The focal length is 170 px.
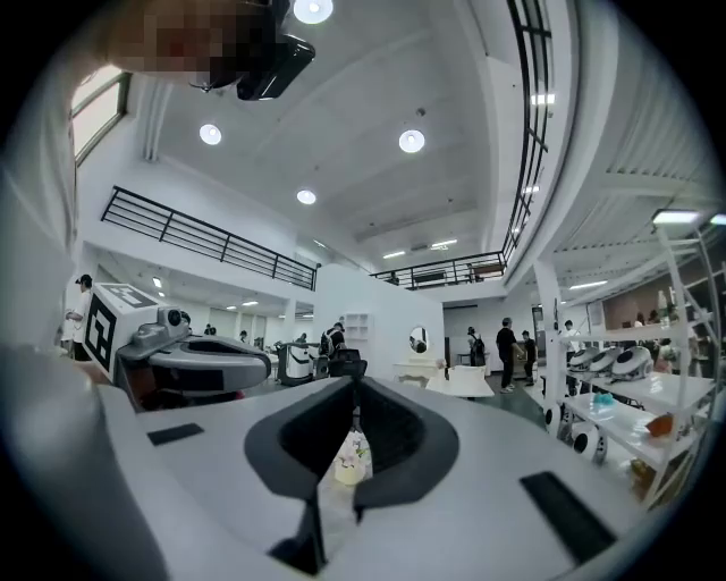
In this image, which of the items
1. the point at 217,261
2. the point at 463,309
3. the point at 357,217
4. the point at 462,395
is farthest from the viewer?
the point at 357,217

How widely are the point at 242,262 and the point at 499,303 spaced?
771.5 cm

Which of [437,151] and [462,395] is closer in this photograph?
[462,395]

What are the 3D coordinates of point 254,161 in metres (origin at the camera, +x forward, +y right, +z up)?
(3.763, -2.958, 3.801)

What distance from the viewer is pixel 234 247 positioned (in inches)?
152.62

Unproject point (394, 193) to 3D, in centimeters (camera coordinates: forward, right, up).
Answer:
(528.2, 123.7, 341.6)

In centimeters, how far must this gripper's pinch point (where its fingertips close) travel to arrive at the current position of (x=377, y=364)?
412.9

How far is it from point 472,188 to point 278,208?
657.0 cm

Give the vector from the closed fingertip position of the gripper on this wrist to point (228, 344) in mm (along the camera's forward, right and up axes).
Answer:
(52, -134, -2)

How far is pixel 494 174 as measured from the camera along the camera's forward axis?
295.3cm

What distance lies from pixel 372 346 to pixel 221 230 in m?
4.74

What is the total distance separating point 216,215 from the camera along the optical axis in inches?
141.75

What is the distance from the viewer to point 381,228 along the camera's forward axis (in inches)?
279.76

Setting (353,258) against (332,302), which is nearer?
(332,302)

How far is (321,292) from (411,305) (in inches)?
113.64

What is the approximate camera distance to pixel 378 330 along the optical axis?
4.04 m

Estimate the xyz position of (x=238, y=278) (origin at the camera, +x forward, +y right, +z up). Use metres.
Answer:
(3.715, -2.914, 0.377)

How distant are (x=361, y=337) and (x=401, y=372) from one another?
1292 mm

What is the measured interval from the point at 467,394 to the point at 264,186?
6.81 m

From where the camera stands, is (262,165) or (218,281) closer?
(218,281)

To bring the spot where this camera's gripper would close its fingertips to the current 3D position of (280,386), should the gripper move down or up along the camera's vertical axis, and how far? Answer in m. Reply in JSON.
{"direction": "down", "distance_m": 2.191}

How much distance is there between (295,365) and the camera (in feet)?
12.49

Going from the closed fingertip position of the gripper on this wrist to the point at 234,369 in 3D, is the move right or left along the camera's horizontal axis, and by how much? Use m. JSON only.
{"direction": "left", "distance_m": 0.092}

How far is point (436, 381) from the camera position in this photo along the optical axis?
1842 mm

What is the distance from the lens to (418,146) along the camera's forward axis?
270.3 centimetres

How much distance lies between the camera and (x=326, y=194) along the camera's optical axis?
17.439ft

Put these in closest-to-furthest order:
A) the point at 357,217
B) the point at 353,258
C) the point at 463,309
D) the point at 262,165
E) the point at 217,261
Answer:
the point at 217,261 < the point at 262,165 < the point at 463,309 < the point at 357,217 < the point at 353,258
